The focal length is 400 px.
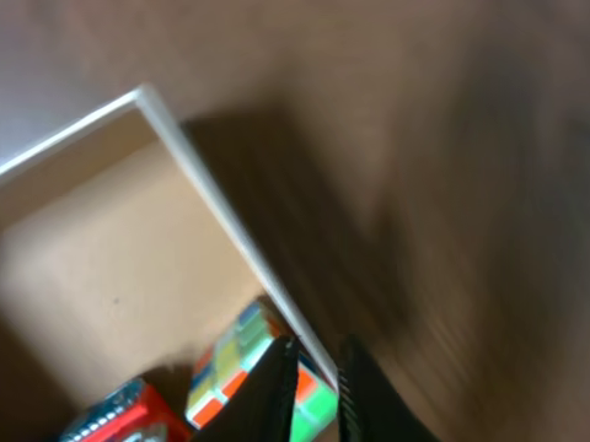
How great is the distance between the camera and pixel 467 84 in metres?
0.257

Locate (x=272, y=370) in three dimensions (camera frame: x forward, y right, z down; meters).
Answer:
(0.072, -0.004, 0.027)

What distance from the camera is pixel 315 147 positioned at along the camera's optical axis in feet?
0.805

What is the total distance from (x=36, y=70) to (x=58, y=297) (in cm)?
12.3

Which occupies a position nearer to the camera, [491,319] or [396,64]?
[396,64]

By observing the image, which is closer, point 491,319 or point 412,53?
point 412,53

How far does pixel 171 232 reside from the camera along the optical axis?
23.5cm

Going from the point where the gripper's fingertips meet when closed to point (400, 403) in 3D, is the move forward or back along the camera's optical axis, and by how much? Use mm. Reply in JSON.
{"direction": "back", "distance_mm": 34}

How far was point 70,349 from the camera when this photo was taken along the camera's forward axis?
0.767 feet

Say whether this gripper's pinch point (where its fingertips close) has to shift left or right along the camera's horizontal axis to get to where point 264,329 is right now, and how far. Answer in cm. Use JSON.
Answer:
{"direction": "left", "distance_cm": 2.0}

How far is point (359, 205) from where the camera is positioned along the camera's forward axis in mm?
255

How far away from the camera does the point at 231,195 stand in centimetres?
24.0

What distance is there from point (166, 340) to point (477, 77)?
10.22 inches

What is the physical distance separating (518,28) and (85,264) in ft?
1.019

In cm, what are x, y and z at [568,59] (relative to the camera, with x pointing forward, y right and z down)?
(26.8, 19.2, -11.4)

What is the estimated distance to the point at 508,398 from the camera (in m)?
0.294

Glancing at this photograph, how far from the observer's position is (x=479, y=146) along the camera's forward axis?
26.5 cm

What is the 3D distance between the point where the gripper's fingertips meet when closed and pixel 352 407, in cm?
3.0

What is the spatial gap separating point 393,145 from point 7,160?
0.219 metres

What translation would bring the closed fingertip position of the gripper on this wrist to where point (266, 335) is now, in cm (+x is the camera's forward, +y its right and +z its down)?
(10.3, -1.9, 2.2)

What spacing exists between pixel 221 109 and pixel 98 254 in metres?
0.108

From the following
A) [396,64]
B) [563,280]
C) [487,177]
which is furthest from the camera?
[563,280]

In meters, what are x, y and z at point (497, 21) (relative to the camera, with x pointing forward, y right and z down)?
(0.255, 0.134, -0.132)

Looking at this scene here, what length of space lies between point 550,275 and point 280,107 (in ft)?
0.762

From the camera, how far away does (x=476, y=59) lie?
256 millimetres

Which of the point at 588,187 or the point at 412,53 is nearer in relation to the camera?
the point at 412,53

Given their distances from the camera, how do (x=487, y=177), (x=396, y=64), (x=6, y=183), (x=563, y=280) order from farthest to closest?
(x=563, y=280) → (x=487, y=177) → (x=396, y=64) → (x=6, y=183)
